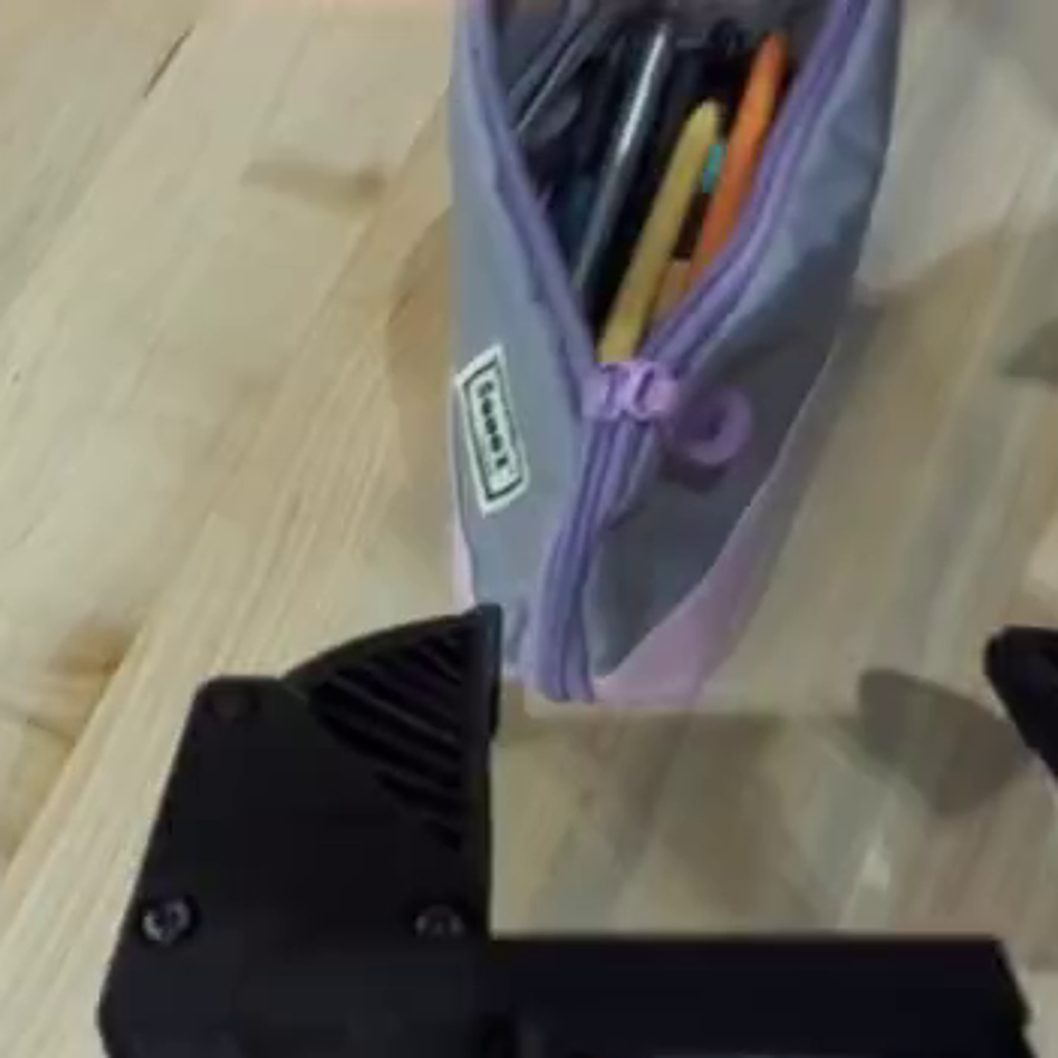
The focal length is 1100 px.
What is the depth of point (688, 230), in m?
0.32
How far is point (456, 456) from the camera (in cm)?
30.2
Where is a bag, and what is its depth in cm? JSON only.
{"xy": [625, 501], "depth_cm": 24.5}
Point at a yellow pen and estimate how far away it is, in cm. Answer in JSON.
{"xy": [652, 251], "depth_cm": 31.1}
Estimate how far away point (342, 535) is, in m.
0.33
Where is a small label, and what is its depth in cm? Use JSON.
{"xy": [498, 465], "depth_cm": 27.8}
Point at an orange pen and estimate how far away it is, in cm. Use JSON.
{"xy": [767, 70], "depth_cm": 33.3}
